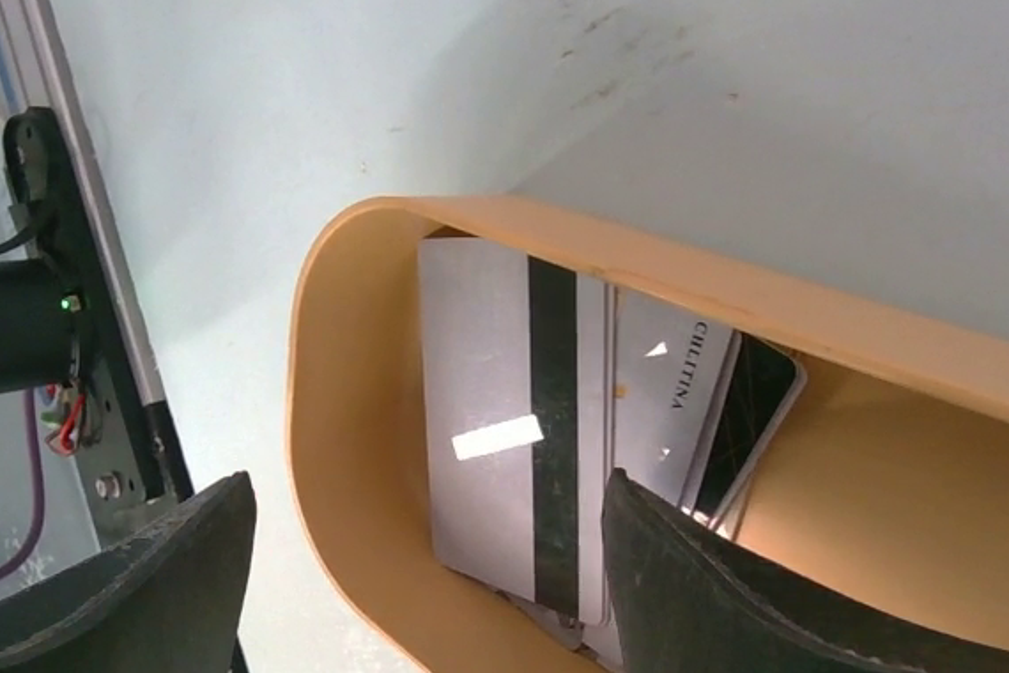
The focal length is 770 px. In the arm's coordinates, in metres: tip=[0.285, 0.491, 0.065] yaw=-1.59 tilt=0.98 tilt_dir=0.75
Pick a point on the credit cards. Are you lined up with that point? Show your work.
Credit cards: pixel (510, 438)
Where the gripper would land if lowered straight down: (537, 452)
Offset right in the image ≈ -0.008 m
Offset up in the image ≈ 0.002 m
Image right, in the arm's axes = (cos(yaw), sin(yaw)) = (cos(-1.59), sin(-1.59)) = (-0.019, -1.000)
Image up, in the arm's axes = (-sin(yaw), cos(yaw)) = (1.000, -0.019)
Move = offset right · image right + offset up · image up = -0.008 · (-0.019, -1.000) + 0.002 · (1.000, -0.019) = (0.002, 0.008) m
Target = tip + move = (0.285, 0.491) + (0.002, 0.008) = (0.287, 0.499) m
Distance to move = √(0.002² + 0.008²) = 0.008 m
Lined up (within 0.02 m)? 0.008 < 0.02, so yes
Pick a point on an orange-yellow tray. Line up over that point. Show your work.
Orange-yellow tray: pixel (351, 438)
Where the gripper would land if lowered straight down: (537, 452)
Offset right in the image ≈ -0.055 m
Offset up in the image ≈ -0.006 m
Image right, in the arm's axes = (cos(yaw), sin(yaw)) = (cos(-1.59), sin(-1.59)) = (-0.019, -1.000)
Image up, in the arm's axes = (-sin(yaw), cos(yaw)) = (1.000, -0.019)
Move = offset right · image right + offset up · image up = -0.055 · (-0.019, -1.000) + (-0.006) · (1.000, -0.019) = (-0.005, 0.055) m
Target = tip + move = (0.285, 0.491) + (-0.005, 0.055) = (0.280, 0.546) m
Distance to move = √((-0.005)² + 0.055²) = 0.055 m
Already lined up (within 0.02 m)? 0.055 ≥ 0.02, so no
